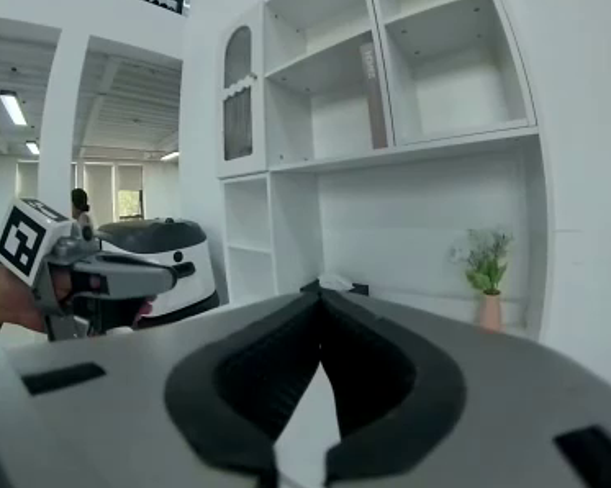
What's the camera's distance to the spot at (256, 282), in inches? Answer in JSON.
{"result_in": 40.4}
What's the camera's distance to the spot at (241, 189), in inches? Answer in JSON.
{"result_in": 37.5}
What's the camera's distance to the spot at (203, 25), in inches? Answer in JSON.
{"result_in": 50.9}
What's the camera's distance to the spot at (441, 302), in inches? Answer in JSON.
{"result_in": 28.1}
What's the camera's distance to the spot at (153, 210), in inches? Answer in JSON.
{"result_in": 246.2}
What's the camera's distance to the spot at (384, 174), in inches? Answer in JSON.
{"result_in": 29.0}
